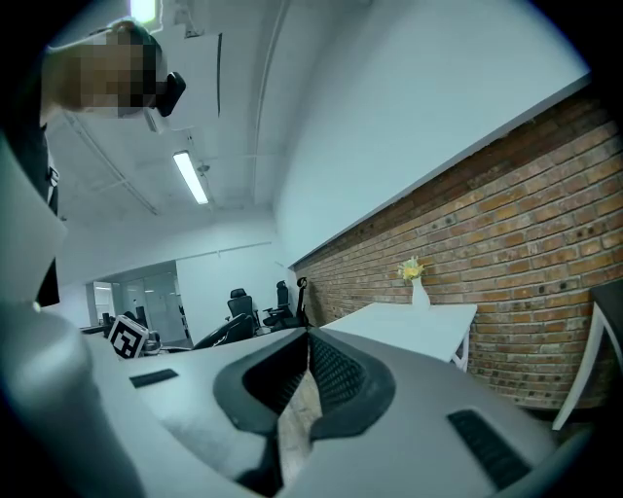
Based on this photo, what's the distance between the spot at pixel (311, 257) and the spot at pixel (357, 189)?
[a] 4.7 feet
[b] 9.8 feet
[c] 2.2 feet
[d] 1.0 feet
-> a
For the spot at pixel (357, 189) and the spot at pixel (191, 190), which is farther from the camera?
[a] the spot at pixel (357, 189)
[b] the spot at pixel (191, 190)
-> b
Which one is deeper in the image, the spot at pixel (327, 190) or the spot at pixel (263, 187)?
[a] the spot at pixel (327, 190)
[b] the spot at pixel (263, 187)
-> b
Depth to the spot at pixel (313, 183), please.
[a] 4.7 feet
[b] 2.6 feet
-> a
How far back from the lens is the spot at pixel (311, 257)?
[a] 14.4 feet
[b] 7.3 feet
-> b
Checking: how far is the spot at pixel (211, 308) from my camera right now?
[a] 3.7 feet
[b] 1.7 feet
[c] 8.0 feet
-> c
